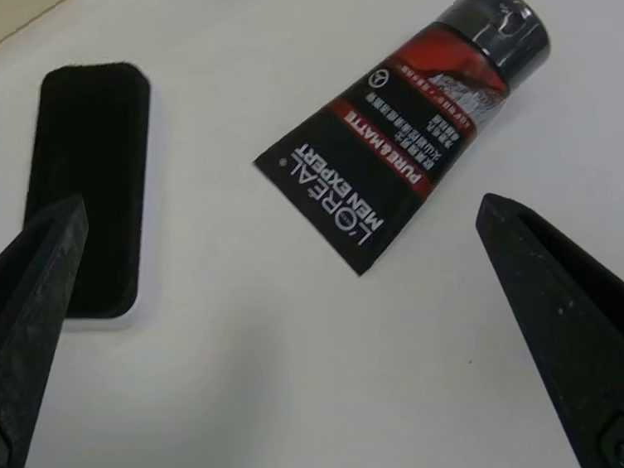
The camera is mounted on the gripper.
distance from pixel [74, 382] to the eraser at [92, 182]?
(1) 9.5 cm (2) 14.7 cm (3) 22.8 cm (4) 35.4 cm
1
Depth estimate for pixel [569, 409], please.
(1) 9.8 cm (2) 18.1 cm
1
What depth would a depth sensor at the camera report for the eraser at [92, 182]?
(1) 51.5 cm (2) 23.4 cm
2
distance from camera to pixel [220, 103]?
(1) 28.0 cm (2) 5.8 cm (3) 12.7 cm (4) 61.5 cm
1
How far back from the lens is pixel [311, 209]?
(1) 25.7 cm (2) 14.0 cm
1
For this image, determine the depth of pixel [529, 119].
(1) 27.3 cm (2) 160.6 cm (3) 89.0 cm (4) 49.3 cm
1
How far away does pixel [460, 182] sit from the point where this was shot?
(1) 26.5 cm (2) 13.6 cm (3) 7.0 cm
1
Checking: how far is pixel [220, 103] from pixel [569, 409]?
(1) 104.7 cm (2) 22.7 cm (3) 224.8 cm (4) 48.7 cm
2
